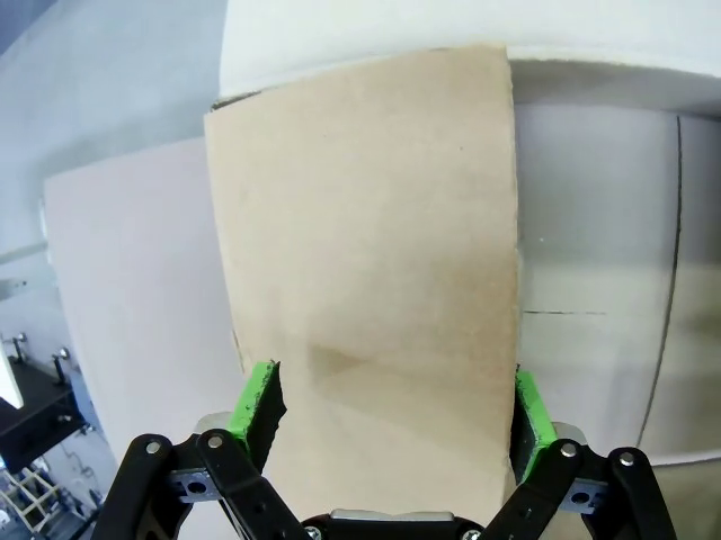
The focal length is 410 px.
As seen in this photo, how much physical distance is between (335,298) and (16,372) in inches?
108.28

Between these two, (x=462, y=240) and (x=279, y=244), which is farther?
(x=279, y=244)

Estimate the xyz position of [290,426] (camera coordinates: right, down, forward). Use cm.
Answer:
(-3.1, 6.5, 16.7)

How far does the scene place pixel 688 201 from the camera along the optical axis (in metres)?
0.177

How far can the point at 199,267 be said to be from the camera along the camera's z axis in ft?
1.007

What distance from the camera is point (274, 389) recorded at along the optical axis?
5.19 inches

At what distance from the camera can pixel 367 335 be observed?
0.424 feet

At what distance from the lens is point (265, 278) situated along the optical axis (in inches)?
5.94

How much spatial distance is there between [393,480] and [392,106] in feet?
0.441

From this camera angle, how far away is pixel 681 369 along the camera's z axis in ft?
0.658

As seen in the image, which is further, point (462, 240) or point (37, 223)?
point (37, 223)

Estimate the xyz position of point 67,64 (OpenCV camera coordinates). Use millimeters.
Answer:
(-1222, -880, 1217)

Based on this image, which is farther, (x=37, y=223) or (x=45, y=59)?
(x=37, y=223)

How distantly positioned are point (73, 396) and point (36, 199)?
1.028m

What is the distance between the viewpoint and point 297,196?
0.131m

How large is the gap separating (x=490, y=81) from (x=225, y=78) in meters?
0.107

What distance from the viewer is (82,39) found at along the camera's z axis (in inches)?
45.49

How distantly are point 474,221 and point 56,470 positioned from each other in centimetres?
380.0

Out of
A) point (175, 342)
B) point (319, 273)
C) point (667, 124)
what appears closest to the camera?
point (319, 273)

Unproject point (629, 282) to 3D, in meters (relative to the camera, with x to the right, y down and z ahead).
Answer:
(0.156, 0.004, 0.202)

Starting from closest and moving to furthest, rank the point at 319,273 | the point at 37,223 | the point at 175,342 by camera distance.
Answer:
the point at 319,273, the point at 175,342, the point at 37,223

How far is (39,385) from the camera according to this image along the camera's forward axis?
1739mm

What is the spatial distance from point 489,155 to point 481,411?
0.249 ft
